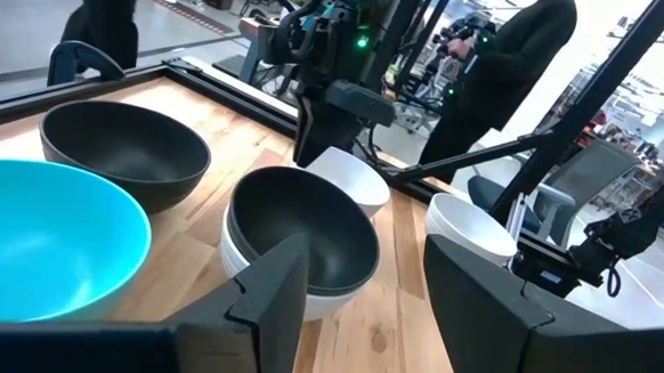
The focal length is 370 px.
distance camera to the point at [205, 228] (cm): 42
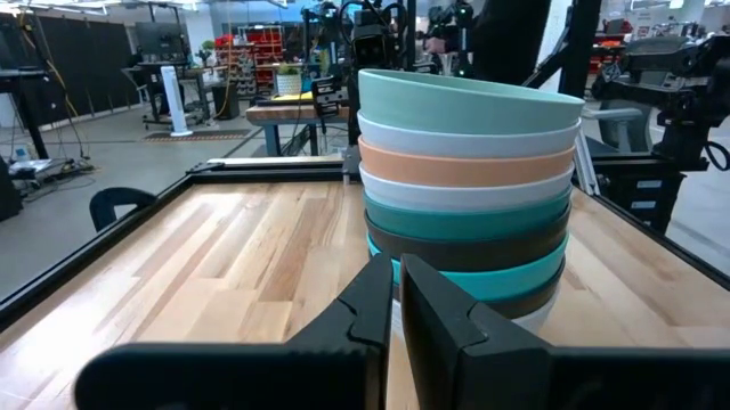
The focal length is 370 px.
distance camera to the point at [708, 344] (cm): 32
